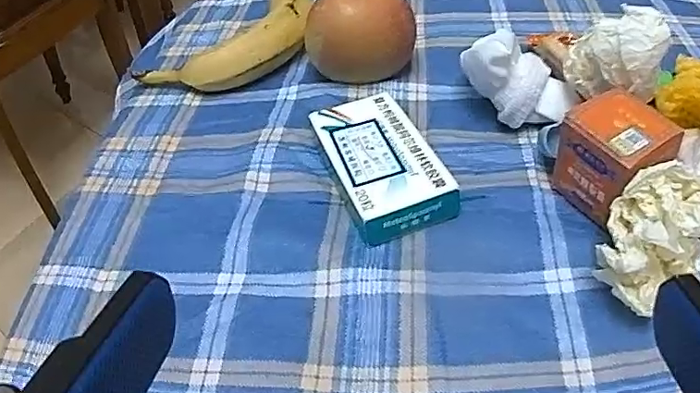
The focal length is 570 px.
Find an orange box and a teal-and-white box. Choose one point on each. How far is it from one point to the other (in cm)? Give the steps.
Orange box: pixel (611, 133), depth ≈ 25.0 cm
Teal-and-white box: pixel (390, 175), depth ≈ 27.4 cm
Offset in the image plane ≈ 10.4 cm
Depth offset = 27.4 - 25.0 = 2.4 cm
Distance = √(offset in the image plane² + depth offset²) = √(10.4² + 2.4²) = 10.7 cm
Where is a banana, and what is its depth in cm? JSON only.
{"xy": [263, 46], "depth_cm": 36.7}
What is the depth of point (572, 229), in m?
0.268
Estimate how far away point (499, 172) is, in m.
0.302
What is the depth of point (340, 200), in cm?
28.7
